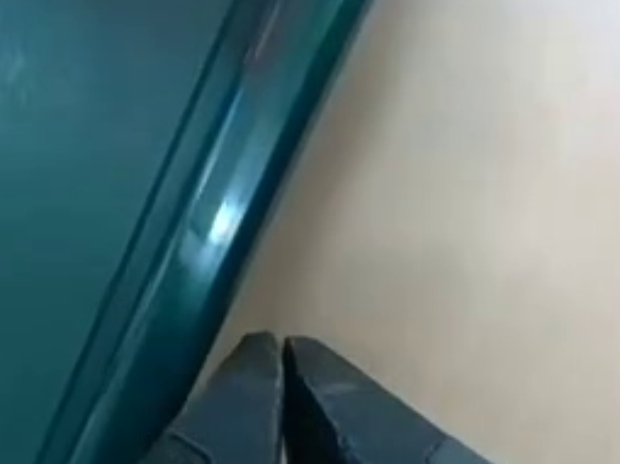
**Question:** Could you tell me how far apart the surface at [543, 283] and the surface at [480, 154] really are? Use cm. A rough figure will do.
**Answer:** Approximately 2 cm.

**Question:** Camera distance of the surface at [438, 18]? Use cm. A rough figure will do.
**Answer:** Approximately 11 cm.

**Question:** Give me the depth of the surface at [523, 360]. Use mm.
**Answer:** Approximately 108 mm.

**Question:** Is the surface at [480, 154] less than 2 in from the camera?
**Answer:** No.

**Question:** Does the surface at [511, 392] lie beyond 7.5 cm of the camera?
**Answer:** Yes.

